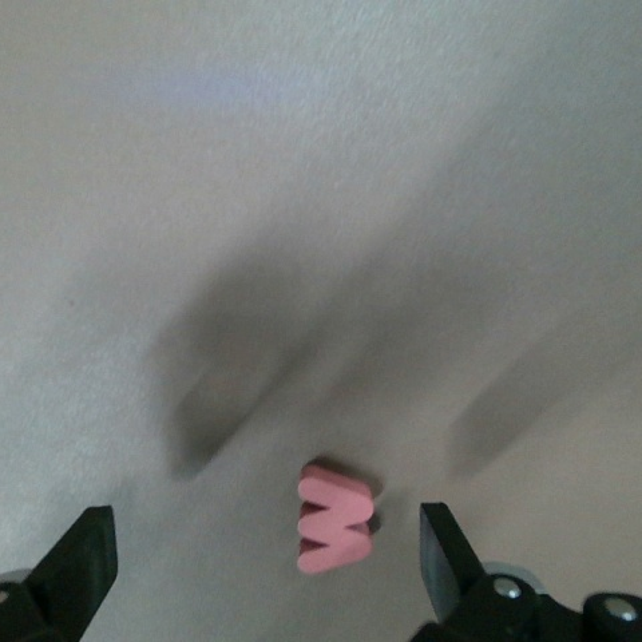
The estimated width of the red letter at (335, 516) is two centimetres.
